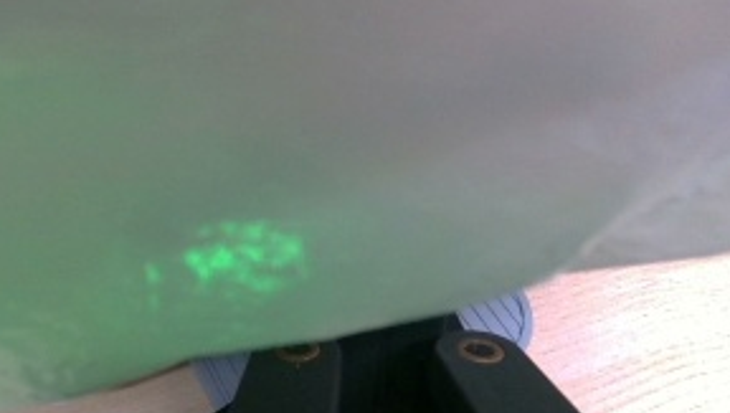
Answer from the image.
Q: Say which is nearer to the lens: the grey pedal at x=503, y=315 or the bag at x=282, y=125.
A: The grey pedal
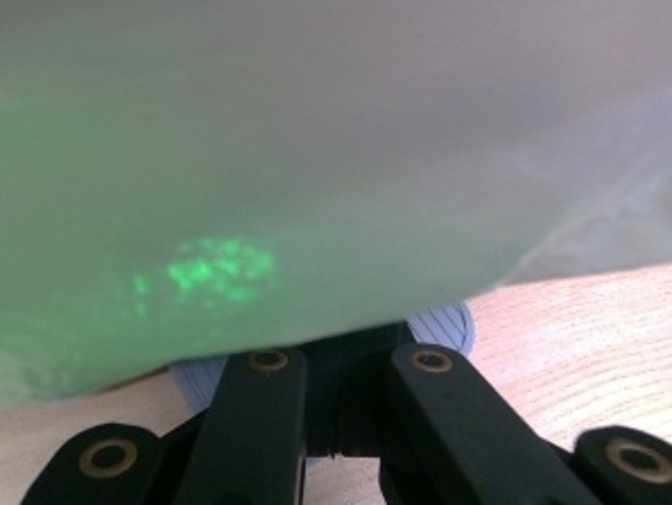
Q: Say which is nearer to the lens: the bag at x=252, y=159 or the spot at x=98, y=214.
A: The spot at x=98, y=214
